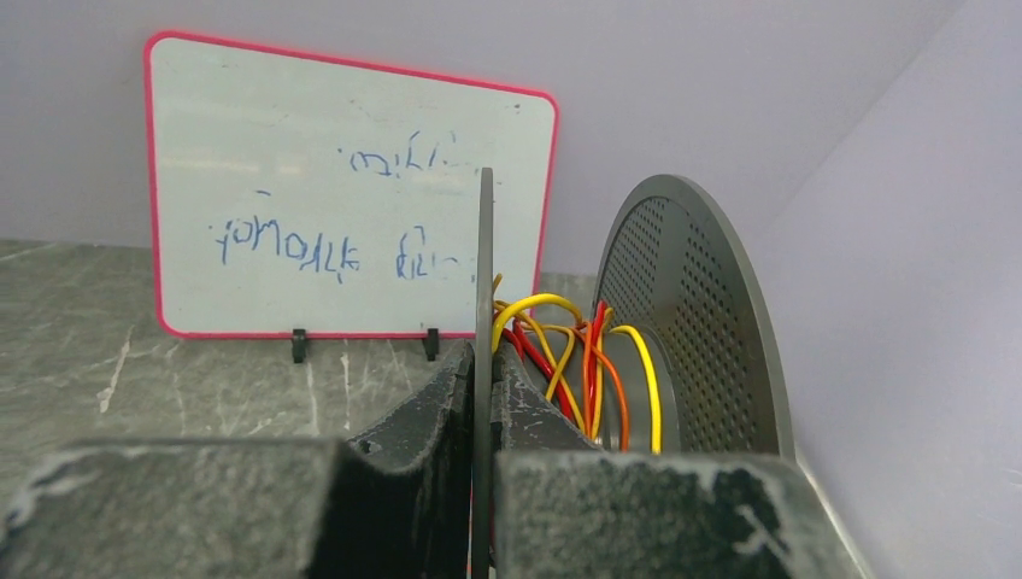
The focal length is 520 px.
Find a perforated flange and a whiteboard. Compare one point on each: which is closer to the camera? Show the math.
Perforated flange: at (679, 288), depth ≈ 17.2 cm
Whiteboard: at (321, 153), depth ≈ 54.3 cm
Comparison: 17.2 < 54.3
Answer: perforated flange
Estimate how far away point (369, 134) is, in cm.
55.4
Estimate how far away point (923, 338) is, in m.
0.635
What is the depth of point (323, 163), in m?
0.547
